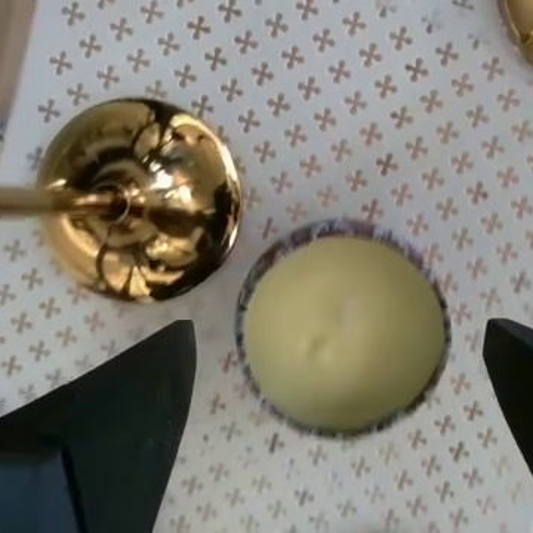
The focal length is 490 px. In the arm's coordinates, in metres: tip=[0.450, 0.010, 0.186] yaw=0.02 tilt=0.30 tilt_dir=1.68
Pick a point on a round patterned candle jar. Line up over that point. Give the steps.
Round patterned candle jar: at (344, 327)
Going straight down, the gripper lands at: (349, 332)
Offset right in the picture ~ -0.002 m
Offset up in the picture ~ 0.001 m
Picture right, in the arm's axes = (cos(yaw), sin(yaw)) = (cos(0.02), sin(0.02)) = (1.000, 0.020)
Picture up, in the arm's axes = (-sin(yaw), cos(yaw)) = (-0.020, 1.000)
Move = offset right * picture right + offset up * picture up = -0.002 * (1.000, 0.020) + 0.001 * (-0.020, 1.000) = (-0.002, 0.001) m
Target = tip + move = (0.450, 0.010) + (-0.002, 0.001) = (0.448, 0.011) m
Length of the move = sqrt((-0.002)**2 + 0.001**2) = 0.002 m
Lined up already (within 0.02 m)? 0.002 < 0.02, so yes
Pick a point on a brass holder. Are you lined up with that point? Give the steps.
Brass holder: at (136, 193)
Going straight down, the gripper lands at: (349, 332)
Offset right in the picture ~ -0.063 m
Offset up in the picture ~ 0.039 m
Picture right, in the arm's axes = (cos(yaw), sin(yaw)) = (cos(0.02), sin(0.02)) = (1.000, 0.020)
Picture up, in the arm's axes = (-sin(yaw), cos(yaw)) = (-0.020, 1.000)
Move = offset right * picture right + offset up * picture up = -0.063 * (1.000, 0.020) + 0.039 * (-0.020, 1.000) = (-0.064, 0.038) m
Target = tip + move = (0.450, 0.010) + (-0.064, 0.038) = (0.386, 0.048) m
Length of the move = sqrt((-0.064)**2 + 0.038**2) = 0.074 m
Lined up (within 0.02 m)? 0.074 >= 0.02, so no
